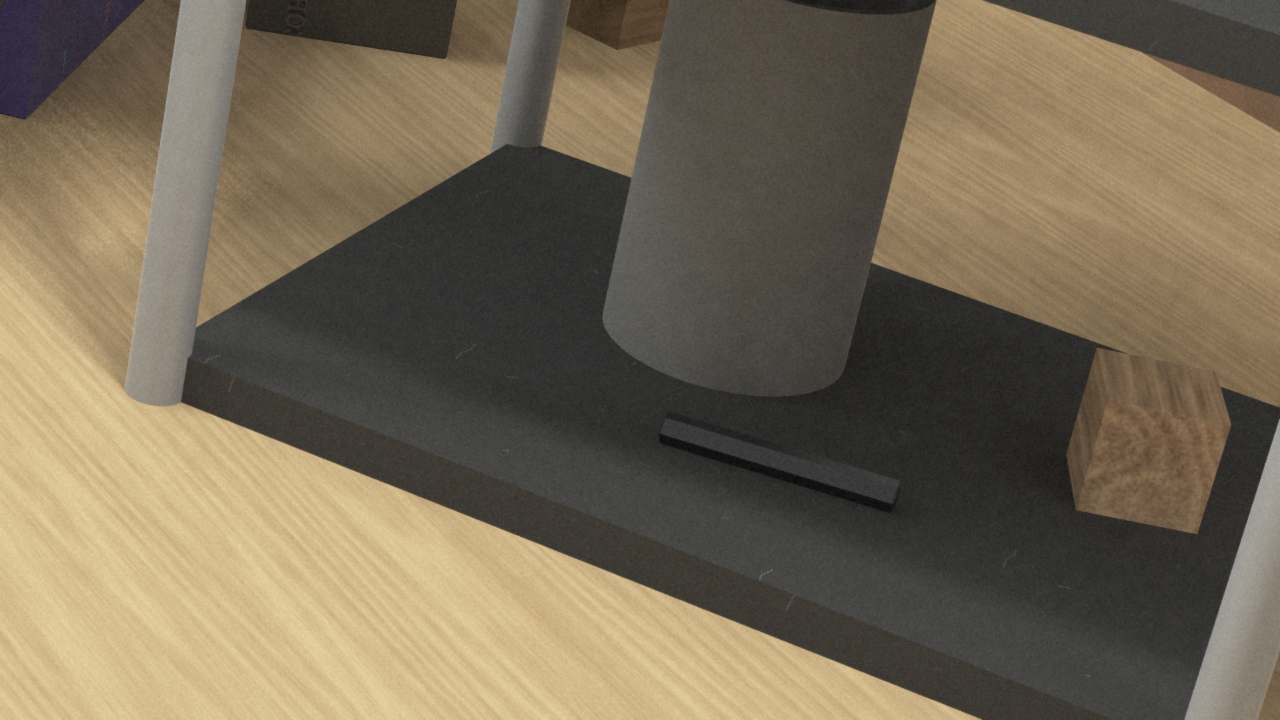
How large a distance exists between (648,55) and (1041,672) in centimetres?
43.7

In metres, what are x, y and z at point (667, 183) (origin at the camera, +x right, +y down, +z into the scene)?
(0.007, -0.048, 0.864)

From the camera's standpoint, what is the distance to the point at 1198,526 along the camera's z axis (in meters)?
0.85

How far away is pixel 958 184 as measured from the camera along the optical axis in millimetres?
1096

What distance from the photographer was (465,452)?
2.665 ft

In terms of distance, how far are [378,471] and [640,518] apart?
7.1cm

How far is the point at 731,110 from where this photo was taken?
2.772 ft

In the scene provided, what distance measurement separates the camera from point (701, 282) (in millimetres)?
865

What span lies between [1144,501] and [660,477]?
133 millimetres

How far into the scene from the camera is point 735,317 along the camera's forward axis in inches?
34.12

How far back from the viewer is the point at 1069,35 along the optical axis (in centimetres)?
127.4

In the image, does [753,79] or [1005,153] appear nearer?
[753,79]

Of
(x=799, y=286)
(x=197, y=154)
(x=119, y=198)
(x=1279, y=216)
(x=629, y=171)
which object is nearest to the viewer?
(x=197, y=154)

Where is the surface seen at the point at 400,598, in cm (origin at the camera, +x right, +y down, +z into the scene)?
(-5.8, 5.7, 76.6)

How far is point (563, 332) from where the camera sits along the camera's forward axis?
890 millimetres

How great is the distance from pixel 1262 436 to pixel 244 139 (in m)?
0.33
